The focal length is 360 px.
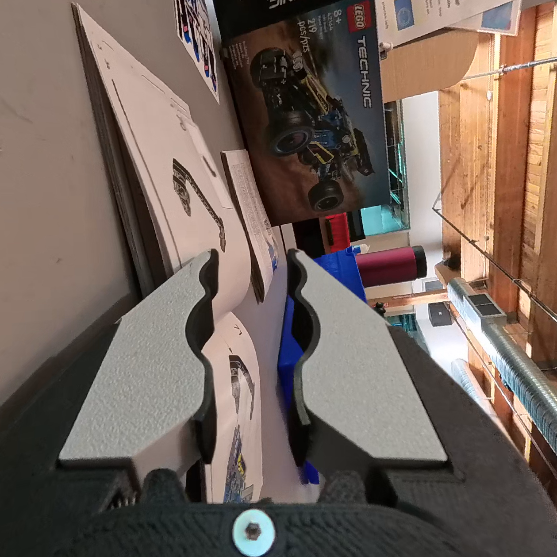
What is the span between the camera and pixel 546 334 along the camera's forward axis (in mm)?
4886

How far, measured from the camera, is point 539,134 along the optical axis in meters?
4.840

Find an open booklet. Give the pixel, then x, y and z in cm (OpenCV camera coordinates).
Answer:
[159, 145], at (-5.4, -5.8, 15.5)

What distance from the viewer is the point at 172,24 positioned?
0.730 ft

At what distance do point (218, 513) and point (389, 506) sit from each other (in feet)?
0.099

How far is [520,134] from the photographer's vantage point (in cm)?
506.5

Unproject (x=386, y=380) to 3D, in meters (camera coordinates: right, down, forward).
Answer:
(0.023, 0.023, 0.079)

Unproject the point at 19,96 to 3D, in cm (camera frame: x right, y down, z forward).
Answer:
(-7.3, -5.0, 9.4)

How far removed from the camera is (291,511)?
0.169ft

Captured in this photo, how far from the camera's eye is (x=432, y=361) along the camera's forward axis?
0.085 meters

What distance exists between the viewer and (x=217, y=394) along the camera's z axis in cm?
16.6

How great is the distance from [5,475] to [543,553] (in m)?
0.084

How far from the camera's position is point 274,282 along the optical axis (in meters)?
0.423
